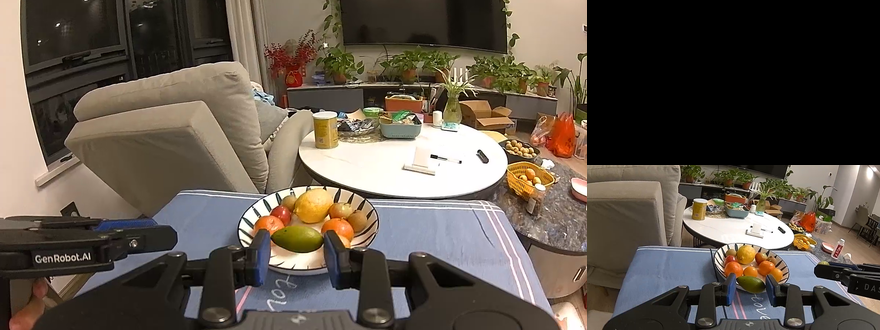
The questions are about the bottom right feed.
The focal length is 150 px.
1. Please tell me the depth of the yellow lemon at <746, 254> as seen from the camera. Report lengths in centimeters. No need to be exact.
Around 37 centimeters.
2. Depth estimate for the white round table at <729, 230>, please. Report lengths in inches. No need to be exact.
Roughly 34 inches.
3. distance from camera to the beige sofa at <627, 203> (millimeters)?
Roughly 291 millimeters from the viewpoint.
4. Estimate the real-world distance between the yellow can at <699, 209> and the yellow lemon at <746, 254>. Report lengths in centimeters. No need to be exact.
The distance is about 61 centimeters.
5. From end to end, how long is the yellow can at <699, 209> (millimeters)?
around 133 millimeters
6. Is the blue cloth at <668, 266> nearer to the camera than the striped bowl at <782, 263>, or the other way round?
The blue cloth is nearer.
